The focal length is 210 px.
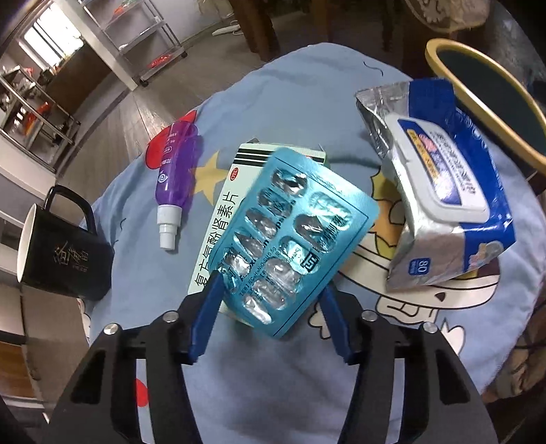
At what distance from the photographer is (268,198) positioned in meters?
0.111

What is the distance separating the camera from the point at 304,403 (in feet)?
0.340

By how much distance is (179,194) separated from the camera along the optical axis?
17.5 cm

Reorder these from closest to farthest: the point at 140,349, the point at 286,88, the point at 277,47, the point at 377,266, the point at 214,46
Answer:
1. the point at 140,349
2. the point at 377,266
3. the point at 286,88
4. the point at 277,47
5. the point at 214,46

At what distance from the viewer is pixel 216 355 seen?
131mm

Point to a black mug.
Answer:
(62, 254)

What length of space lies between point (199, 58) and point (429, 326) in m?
1.305

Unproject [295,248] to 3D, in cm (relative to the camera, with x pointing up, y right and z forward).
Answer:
(-1.3, 1.1, 10.3)

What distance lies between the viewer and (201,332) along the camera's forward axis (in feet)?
0.243

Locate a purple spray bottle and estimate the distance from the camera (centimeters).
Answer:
(176, 164), 17.6 centimeters

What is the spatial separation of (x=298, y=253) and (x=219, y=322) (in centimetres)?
8.8

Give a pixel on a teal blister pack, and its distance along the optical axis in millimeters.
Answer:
[290, 240], 104 millimeters

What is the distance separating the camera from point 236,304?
0.111 meters

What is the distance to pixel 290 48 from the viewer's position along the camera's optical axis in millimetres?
660

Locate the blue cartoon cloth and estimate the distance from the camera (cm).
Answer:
(307, 101), 19.1 cm

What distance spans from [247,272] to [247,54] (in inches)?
38.93

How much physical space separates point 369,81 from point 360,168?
0.120m

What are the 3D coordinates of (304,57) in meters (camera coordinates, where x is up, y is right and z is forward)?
(0.220, 0.043, 0.221)

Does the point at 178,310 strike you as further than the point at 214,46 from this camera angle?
No

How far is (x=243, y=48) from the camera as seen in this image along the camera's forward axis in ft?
2.508

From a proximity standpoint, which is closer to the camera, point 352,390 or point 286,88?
point 352,390
